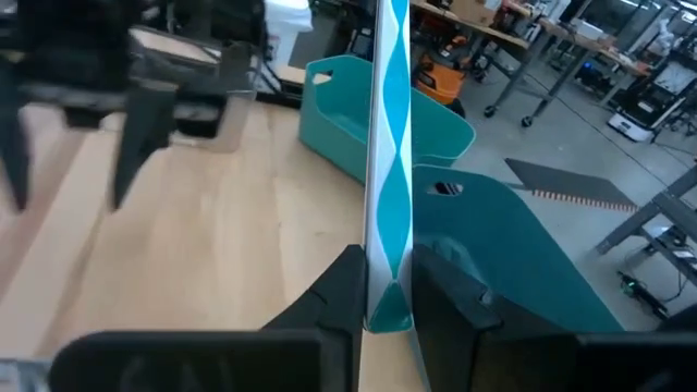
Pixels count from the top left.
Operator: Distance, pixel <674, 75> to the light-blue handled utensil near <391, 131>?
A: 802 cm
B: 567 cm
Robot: B
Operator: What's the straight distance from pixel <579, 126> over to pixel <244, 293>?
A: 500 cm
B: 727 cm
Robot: A
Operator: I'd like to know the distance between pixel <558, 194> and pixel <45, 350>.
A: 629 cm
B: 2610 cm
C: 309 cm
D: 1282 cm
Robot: C
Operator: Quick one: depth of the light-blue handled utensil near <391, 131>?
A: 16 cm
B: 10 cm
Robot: B
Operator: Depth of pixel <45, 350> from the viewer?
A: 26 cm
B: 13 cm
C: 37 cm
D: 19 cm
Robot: A
